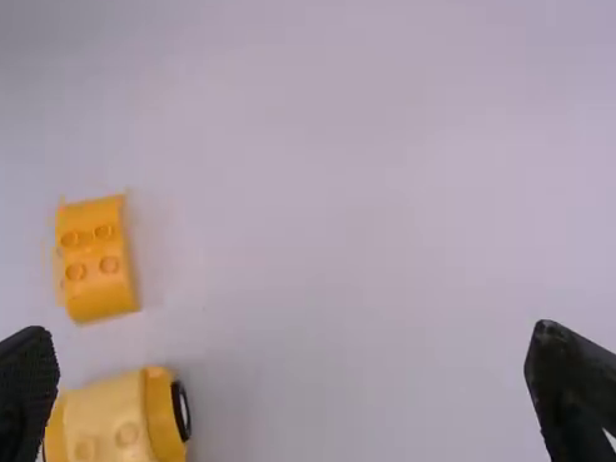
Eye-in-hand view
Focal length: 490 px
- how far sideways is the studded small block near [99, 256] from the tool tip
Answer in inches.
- left: 3.7 inches
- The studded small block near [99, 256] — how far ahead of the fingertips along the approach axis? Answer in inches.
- 5.0 inches
